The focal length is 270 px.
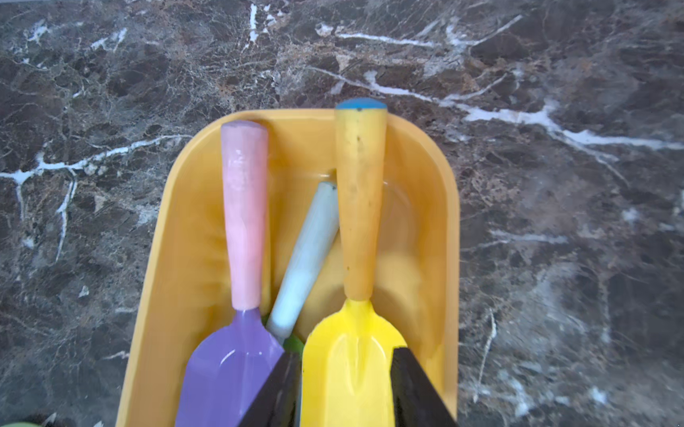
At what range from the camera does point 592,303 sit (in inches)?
6.65

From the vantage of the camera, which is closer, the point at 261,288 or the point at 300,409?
the point at 300,409

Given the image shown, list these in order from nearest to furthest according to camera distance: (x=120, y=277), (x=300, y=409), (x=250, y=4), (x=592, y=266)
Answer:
(x=300, y=409)
(x=592, y=266)
(x=120, y=277)
(x=250, y=4)

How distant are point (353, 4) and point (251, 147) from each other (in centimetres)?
17.6

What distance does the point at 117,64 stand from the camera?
0.273 meters

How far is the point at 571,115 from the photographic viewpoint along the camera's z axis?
0.191 meters

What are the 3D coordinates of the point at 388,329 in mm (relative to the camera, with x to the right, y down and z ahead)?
(25, 58, 144)

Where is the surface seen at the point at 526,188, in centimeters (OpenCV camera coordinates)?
(12.8, -1.6, 18.7)

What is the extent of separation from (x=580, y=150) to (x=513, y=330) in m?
0.124

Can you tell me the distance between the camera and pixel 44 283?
0.239 m

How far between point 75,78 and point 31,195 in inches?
4.72

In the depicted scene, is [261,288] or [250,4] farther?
[250,4]

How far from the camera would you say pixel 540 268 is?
17.7 centimetres

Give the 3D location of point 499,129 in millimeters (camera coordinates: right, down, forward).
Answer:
(116, -57, 198)

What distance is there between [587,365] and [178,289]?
254 millimetres

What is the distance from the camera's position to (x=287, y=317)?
17.5 centimetres

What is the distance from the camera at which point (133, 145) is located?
25.0 centimetres

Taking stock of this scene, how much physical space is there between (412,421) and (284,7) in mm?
303

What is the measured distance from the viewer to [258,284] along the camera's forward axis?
16.2 centimetres

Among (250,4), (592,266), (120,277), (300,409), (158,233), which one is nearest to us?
(300,409)

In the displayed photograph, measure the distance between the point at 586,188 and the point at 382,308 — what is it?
0.514 feet

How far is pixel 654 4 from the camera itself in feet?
0.644

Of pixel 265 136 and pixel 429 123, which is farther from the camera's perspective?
pixel 429 123
